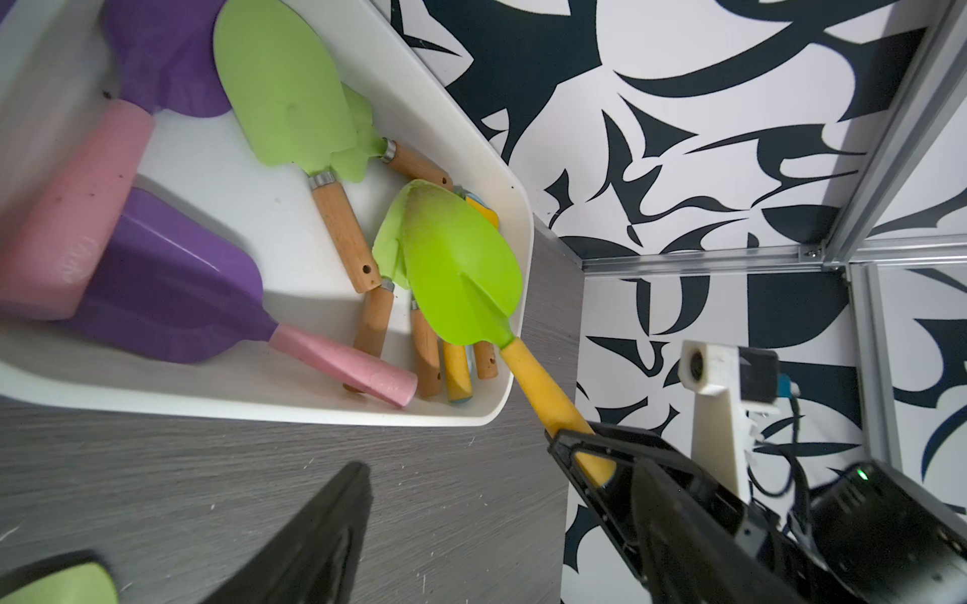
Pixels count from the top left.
**Question:** Say the pink handle at (337, 359) is blown rightward. Does it drift toward the edge or the middle of the image?
**Answer:** the middle

**Question:** After exchanging the two side halves of this picture, would the right half contain the pink handle at (337, 359)?
**Answer:** yes

